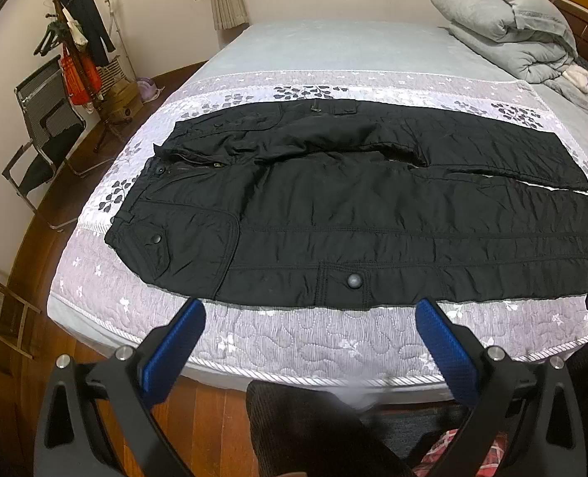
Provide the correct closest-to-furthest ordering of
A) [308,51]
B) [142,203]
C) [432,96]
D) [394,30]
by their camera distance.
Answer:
1. [142,203]
2. [432,96]
3. [308,51]
4. [394,30]

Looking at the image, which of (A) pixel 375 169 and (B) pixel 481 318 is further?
(A) pixel 375 169

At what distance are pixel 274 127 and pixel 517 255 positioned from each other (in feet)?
1.53

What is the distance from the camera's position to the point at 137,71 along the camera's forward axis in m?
1.96

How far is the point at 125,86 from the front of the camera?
5.591ft

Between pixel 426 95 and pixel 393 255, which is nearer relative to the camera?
pixel 393 255

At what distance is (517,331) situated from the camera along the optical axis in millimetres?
217

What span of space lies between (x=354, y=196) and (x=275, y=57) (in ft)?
2.57

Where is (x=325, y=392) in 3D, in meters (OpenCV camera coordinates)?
(0.033, 0.178, 0.254)

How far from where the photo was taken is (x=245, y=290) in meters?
0.29

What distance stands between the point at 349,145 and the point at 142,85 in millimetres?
2752

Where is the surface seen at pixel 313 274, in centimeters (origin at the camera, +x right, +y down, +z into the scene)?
(2.2, 4.1, 29.3)

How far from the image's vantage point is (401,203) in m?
0.33

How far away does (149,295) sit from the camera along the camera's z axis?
0.30 meters

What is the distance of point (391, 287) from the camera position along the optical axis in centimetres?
27.5

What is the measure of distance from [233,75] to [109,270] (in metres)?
0.72

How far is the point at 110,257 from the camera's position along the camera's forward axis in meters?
0.35

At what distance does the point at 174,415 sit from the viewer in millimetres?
665

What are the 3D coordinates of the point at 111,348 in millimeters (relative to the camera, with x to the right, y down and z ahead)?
(-324, 193, 332)

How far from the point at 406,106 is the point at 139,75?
2.95 metres

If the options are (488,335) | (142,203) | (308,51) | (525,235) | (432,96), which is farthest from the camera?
(308,51)

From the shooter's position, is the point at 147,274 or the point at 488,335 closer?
the point at 488,335

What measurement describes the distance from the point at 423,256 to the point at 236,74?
810mm
